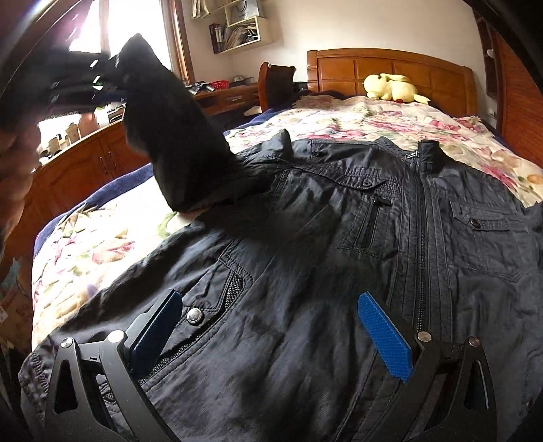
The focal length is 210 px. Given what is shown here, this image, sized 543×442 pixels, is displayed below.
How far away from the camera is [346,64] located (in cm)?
131.4

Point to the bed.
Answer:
(101, 245)

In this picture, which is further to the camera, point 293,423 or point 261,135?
point 261,135

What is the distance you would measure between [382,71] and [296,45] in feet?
2.686

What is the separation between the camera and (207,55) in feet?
4.619

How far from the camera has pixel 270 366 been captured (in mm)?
111

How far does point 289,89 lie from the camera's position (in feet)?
3.823

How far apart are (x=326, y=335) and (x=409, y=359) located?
69 millimetres

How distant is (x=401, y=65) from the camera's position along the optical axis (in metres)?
1.077

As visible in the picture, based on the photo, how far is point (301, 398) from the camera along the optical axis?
0.092m

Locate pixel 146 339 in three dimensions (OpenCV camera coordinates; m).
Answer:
(-0.048, 0.040, 0.067)

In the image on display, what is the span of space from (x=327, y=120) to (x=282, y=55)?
1.537 m

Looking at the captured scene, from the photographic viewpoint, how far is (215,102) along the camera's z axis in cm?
126.9

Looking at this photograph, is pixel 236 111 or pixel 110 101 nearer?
pixel 110 101

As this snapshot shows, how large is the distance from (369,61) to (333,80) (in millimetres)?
358

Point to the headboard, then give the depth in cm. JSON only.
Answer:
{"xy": [390, 68], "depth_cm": 114.4}

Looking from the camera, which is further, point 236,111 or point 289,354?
point 236,111

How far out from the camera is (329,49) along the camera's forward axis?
1307 millimetres

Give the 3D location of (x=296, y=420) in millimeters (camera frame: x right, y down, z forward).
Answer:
(11, 94, 82)

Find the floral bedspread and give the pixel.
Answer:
[339, 115]
